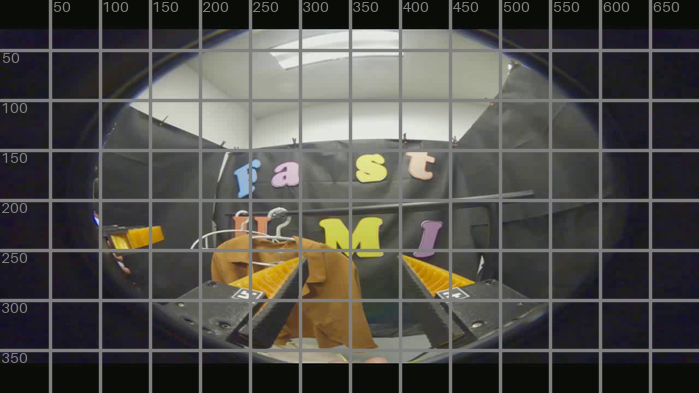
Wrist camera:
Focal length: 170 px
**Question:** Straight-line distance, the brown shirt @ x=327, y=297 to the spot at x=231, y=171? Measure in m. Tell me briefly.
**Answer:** approx 1.000 meters

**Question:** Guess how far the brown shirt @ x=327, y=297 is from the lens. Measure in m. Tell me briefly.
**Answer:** Estimated at 0.358 meters.

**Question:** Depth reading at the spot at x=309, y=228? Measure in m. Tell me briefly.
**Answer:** That's 0.947 meters.

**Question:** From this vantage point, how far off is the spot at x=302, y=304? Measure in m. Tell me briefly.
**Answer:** Approximately 0.335 meters.

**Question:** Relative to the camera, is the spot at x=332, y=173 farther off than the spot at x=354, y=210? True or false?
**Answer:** True.

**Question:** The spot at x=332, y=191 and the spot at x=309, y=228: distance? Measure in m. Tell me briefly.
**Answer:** Around 0.277 meters, point to point.

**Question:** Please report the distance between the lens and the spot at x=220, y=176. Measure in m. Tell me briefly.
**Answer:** About 0.803 meters.

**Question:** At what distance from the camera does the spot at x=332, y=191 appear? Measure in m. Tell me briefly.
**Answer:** 0.924 meters from the camera.

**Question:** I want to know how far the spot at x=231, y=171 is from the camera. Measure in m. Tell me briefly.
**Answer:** Around 0.818 meters.

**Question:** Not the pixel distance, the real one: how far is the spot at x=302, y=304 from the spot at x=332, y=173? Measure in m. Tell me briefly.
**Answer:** I'd say 0.796 meters.

